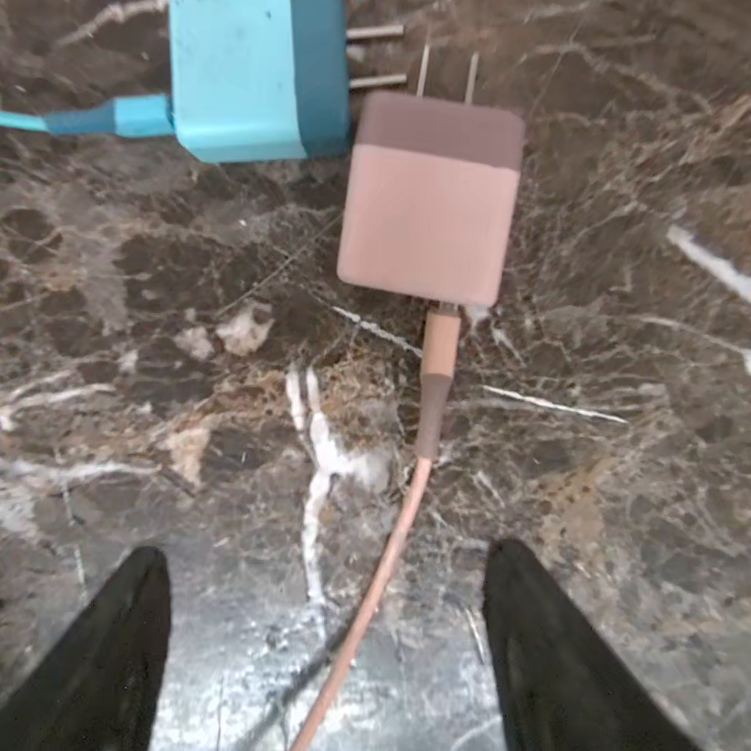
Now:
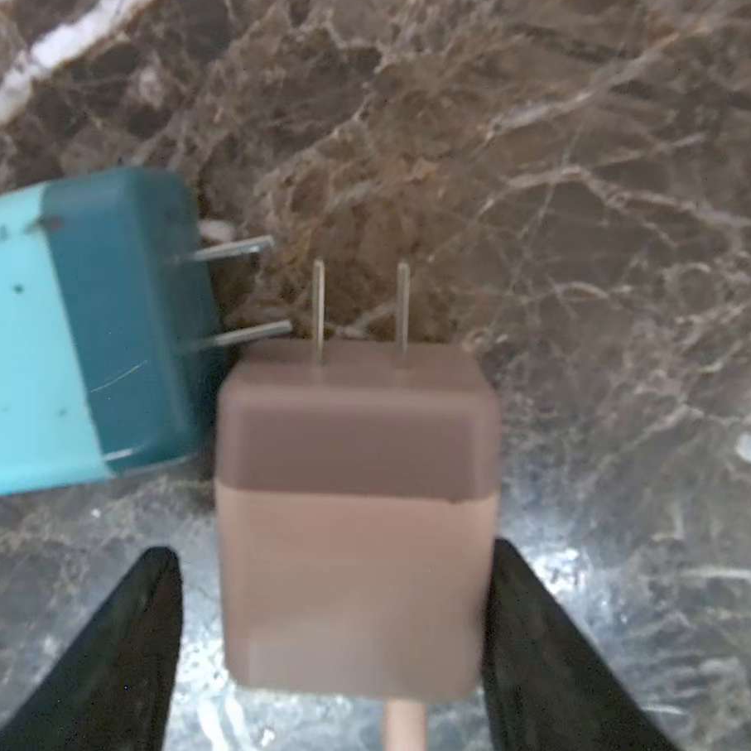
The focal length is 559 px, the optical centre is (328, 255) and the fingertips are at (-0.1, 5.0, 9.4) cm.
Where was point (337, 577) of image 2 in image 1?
[424, 201]
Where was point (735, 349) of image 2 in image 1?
[668, 169]
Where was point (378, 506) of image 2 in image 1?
[454, 158]
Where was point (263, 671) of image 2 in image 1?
[369, 263]
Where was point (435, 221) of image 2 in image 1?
[489, 64]
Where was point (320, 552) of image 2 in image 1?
[416, 184]
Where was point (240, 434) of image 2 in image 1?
[376, 115]
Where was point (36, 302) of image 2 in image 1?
[277, 23]
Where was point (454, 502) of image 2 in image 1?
[497, 160]
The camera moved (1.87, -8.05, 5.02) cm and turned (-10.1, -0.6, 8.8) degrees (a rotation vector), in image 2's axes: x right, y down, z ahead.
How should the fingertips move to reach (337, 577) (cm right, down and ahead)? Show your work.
Match in image 1: (424, 201)
Lens distortion: small
Corrected for the turn = (424, 201) rotated by (10.1, 0.6, -8.8) degrees = (416, 84)
Parallax in y = 84 - 577 = -493 px
Pixels from centre = 84 - 255 = -171 px
Depth = (focal length * move down - pixels from centre * move ahead) / parallax = (559 * (-8.05) - (-171) * 5.02) / (-493) = (-4499.95 - (-858.42)) / (-493) = -3641.53 / (-493) = 7.4 cm
Right of the camera ≈ 0.1 cm
Down from the camera ≈ 4.0 cm
Offset = (right, down, depth) - fingertips = (0.1, 4.0, 7.4) - (-0.1, 5.0, 9.4) = (0.2, -1.0, -2.0) cm
If I closed now, would that point be between the fingertips? no
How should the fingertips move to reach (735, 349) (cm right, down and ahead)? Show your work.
Match in image 1: (668, 169)
Lens distortion: small
Corrected for the turn = (668, 169) rotated by (10.1, 0.6, -8.8) degrees = (668, 8)
Parallax in y = 8 - 349 = -341 px
Pixels from centre = 8 - 255 = -247 px
Depth = (focal length * move down - pixels from centre * move ahead) / parallax = (559 * (-8.05) - (-247) * 5.02) / (-341) = (-4499.95 - (-1239.94)) / (-341) = -3260.01 / (-341) = 9.6 cm
Right of the camera = (x - centre x) * depth / focal length = (735 - 328) * 9.6 / 559 = 7.0 cm
Down from the camera = (y - centre y) * depth / focal length = (349 - 255) * 9.6 / 559 = 1.6 cm
Offset = (right, down, depth) - fingertips = (7.0, 1.6, 9.6) - (-0.1, 5.0, 9.4) = (7.1, -3.4, 0.2) cm
If I closed now, would that point be between the fingertips? no
